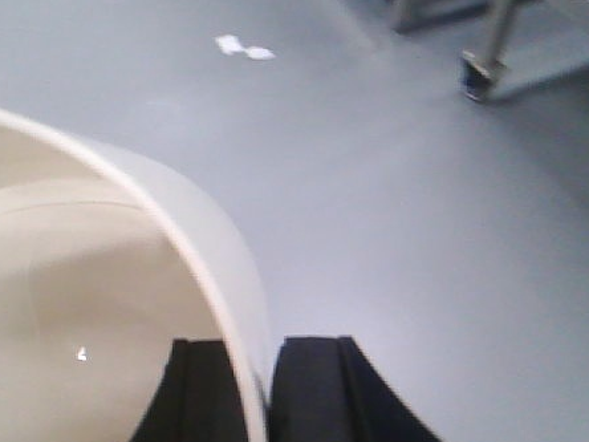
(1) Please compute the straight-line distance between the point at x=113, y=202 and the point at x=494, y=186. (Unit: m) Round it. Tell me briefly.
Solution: Straight line: 1.3m.
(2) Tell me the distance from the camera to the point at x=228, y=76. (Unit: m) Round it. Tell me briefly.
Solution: 1.6m from the camera.
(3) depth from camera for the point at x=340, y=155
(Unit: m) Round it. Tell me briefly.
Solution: About 1.5m from the camera.
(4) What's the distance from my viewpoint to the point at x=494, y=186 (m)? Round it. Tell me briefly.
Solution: About 1.4m.
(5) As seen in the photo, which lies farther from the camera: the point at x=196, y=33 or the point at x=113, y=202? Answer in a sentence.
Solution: The point at x=196, y=33 is more distant.
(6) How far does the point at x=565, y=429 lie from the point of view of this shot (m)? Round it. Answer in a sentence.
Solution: It's roughly 1.1m from the lens.
